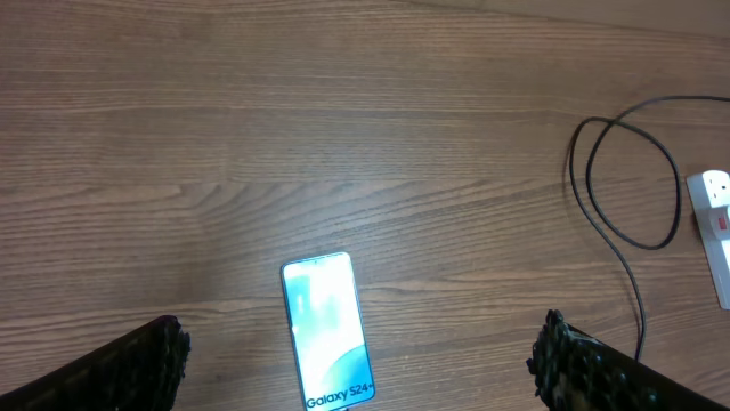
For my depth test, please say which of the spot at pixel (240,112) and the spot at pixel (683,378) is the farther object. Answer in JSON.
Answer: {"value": "spot at pixel (683,378)"}
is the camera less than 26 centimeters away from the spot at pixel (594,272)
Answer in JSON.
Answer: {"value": false}
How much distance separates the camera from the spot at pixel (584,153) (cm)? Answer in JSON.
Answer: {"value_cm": 53.6}
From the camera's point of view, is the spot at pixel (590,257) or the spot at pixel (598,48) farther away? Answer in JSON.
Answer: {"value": "spot at pixel (598,48)"}
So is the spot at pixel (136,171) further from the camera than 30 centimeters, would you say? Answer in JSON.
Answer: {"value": true}
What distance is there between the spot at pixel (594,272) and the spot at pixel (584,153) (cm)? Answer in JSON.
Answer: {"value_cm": 17.0}
